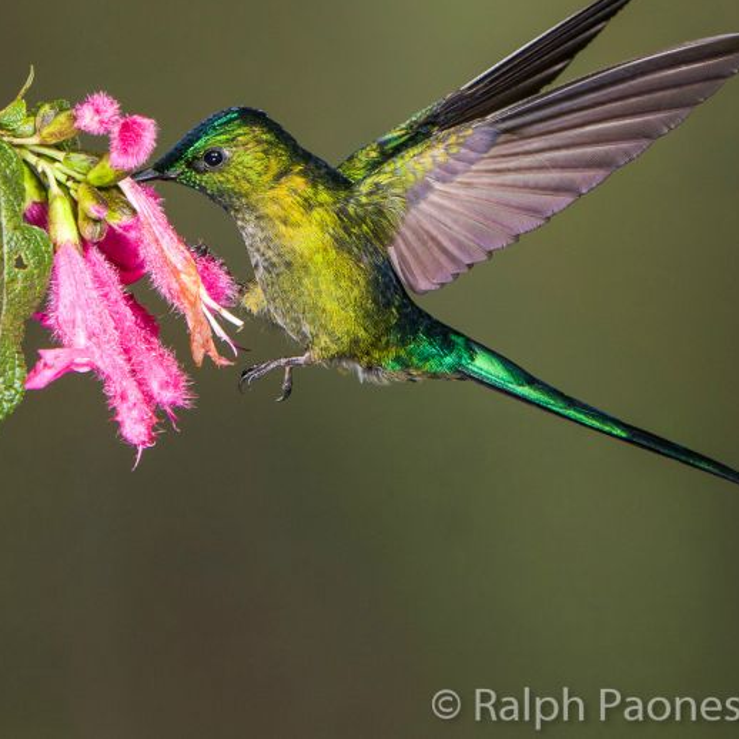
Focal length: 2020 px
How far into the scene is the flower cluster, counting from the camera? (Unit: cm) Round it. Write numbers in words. thirty-six centimetres
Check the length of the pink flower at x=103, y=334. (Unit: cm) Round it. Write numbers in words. five centimetres
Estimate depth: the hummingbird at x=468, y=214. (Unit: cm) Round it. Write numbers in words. thirty-eight centimetres
